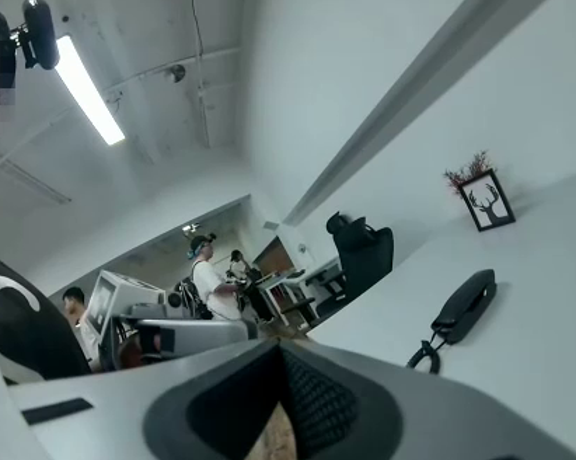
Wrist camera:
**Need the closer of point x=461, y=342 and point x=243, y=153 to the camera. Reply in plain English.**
Point x=461, y=342 is closer.

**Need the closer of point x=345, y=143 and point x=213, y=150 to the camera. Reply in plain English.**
Point x=345, y=143 is closer.

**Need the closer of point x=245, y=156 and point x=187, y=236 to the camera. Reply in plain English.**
Point x=245, y=156 is closer.

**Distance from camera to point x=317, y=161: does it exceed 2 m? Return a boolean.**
false

